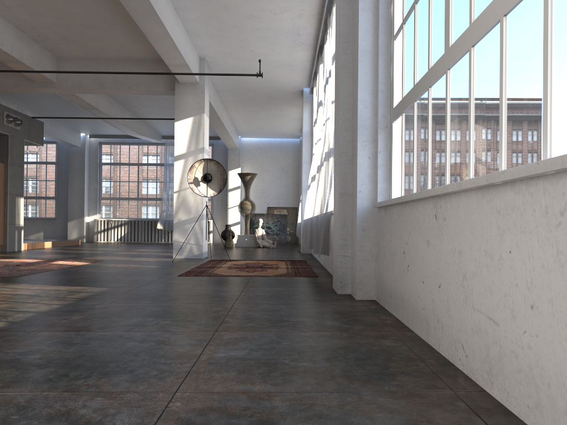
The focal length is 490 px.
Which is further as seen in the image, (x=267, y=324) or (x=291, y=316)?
(x=291, y=316)

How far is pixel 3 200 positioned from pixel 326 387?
1174 centimetres

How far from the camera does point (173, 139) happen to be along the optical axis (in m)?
18.3

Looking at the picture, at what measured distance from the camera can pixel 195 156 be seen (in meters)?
9.71

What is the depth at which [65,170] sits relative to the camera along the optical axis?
1835 cm

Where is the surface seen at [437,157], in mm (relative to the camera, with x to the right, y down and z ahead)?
(817, -405, 3019)

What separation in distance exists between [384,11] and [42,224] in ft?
57.6

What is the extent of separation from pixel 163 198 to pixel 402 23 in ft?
51.0

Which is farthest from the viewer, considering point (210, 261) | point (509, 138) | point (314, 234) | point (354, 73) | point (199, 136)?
point (199, 136)

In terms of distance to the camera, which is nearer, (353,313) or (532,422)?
(532,422)

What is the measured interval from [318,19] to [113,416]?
7367 millimetres

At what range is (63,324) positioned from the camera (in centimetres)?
320

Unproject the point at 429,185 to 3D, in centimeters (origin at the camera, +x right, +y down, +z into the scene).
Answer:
(81, -24, 316)

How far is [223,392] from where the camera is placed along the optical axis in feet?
6.33

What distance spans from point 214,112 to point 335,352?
34.5 feet

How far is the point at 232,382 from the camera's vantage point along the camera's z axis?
2.05 m

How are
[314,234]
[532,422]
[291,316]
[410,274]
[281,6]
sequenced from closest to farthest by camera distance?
1. [532,422]
2. [410,274]
3. [291,316]
4. [314,234]
5. [281,6]

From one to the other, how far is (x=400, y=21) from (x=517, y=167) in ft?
9.19

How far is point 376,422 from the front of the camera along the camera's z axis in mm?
1644

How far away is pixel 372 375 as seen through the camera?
7.10ft

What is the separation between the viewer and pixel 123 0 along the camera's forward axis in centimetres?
616

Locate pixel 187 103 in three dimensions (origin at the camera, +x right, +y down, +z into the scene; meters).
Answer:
(-2.31, -2.37, 9.70)

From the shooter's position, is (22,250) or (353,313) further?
(22,250)
